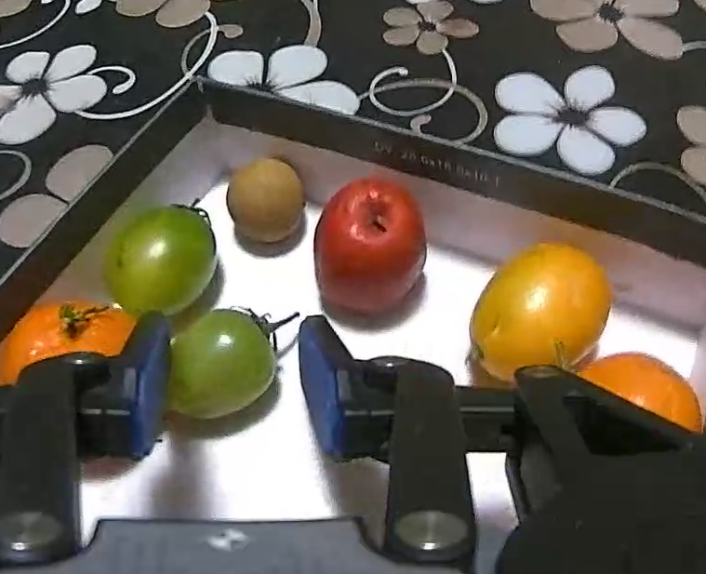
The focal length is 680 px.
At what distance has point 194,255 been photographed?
0.191 meters

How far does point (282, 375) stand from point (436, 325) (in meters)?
0.045

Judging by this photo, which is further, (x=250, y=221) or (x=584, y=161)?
(x=584, y=161)

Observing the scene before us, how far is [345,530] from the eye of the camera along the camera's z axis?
6.3 centimetres

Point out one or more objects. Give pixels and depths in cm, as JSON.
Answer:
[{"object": "large green tomato", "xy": [161, 257], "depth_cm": 18.7}, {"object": "black-rimmed white tray", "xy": [475, 163], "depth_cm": 18.2}, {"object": "small green tomato", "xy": [223, 361], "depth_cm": 16.1}, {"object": "red apple", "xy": [370, 242], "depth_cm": 17.9}, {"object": "yellow-orange fruit", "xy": [539, 307], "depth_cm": 16.4}, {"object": "brown kiwi", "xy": [265, 199], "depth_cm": 20.6}]

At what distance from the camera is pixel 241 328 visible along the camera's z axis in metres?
0.165

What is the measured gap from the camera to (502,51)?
0.880 feet

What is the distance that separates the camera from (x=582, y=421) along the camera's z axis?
8.8 cm

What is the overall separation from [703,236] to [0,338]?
0.186 m

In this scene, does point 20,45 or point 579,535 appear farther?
point 20,45

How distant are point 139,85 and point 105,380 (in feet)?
0.699

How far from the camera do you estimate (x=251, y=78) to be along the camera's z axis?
0.890 feet

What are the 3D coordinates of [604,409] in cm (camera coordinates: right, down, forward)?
(3.3, 1.7, 8.6)

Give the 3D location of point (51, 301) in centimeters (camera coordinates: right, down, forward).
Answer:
(-8.4, 0.6, 18.2)

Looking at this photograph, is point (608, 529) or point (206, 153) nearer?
point (608, 529)

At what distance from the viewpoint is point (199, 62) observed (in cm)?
28.2

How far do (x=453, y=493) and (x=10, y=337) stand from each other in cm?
13.9

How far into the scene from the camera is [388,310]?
0.201 meters
